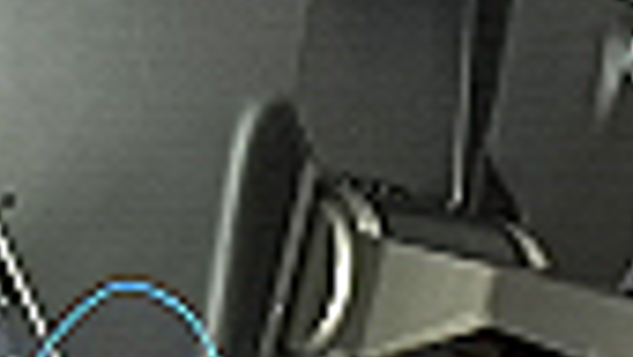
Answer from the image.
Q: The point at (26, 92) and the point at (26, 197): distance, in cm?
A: 6.1 cm.
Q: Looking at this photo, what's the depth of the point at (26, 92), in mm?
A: 385 mm.
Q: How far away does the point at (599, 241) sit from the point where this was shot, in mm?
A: 644 mm.
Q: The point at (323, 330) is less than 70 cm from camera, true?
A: Yes.
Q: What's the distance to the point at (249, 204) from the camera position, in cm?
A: 44.5 cm.
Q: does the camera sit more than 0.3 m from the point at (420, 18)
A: Yes.
